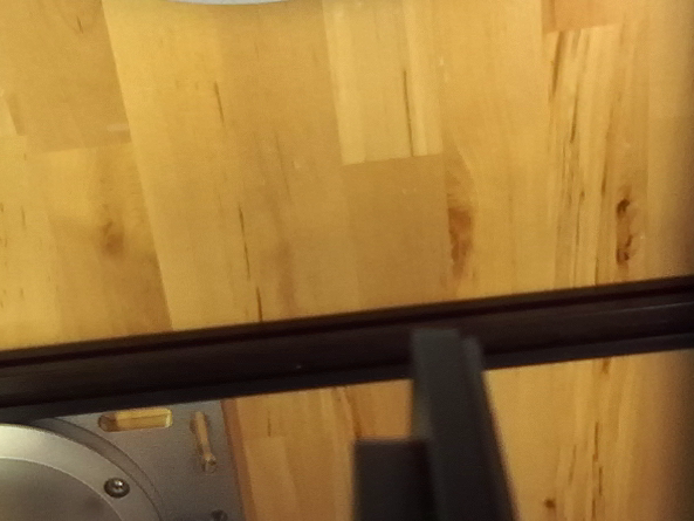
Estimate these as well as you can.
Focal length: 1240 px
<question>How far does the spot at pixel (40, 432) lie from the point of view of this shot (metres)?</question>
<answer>0.472</answer>
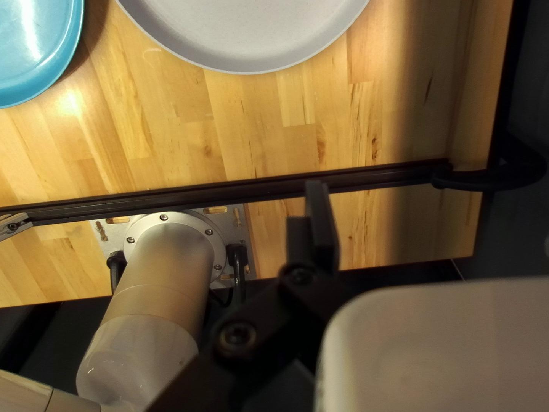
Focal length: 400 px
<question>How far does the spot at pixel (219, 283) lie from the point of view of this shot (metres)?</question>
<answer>0.538</answer>
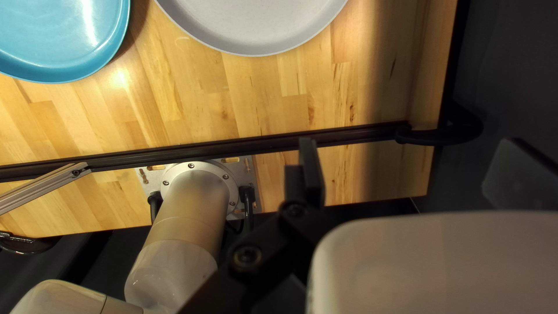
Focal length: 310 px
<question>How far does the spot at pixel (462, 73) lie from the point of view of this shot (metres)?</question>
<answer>0.511</answer>
